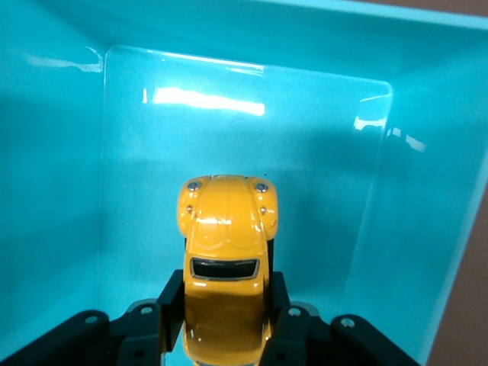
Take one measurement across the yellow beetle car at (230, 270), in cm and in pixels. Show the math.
Real span ≈ 3.7 cm
Edges: (184, 270), (269, 270)
Span in pixels = 269 - 184 = 85 px
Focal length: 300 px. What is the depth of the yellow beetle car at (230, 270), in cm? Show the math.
Distance from the camera = focal length · real span / span in pixels = 300 · 3.7 / 85 = 13.1 cm
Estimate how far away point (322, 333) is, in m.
0.110
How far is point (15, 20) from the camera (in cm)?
15.0
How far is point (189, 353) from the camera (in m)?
0.131
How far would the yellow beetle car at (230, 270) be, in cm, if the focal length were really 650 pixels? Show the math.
Distance from the camera = focal length · real span / span in pixels = 650 · 3.7 / 85 = 28.3 cm
